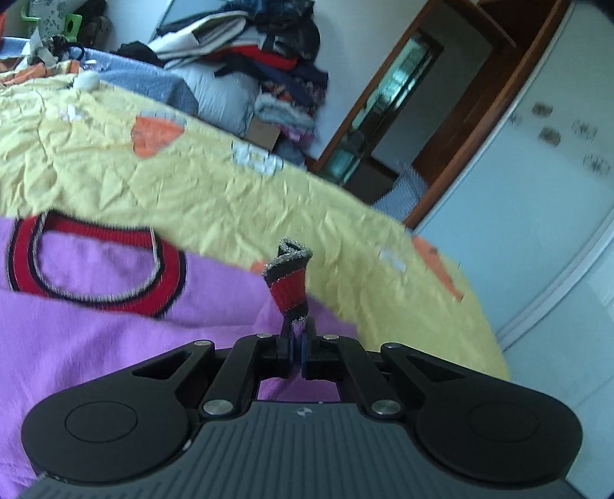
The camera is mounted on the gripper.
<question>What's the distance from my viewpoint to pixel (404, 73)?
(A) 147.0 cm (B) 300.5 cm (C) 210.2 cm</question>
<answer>B</answer>
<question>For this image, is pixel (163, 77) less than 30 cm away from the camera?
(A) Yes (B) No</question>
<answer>B</answer>
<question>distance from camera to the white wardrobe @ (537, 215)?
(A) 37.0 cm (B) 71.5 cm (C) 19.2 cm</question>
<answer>B</answer>
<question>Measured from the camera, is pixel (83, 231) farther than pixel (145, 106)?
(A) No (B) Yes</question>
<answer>A</answer>
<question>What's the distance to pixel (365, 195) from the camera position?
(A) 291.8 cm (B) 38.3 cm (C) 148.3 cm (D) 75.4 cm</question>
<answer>A</answer>
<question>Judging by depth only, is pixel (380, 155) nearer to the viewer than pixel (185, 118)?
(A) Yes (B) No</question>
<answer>B</answer>
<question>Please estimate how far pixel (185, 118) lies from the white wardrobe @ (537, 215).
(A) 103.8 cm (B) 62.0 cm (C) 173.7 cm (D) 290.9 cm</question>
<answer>A</answer>
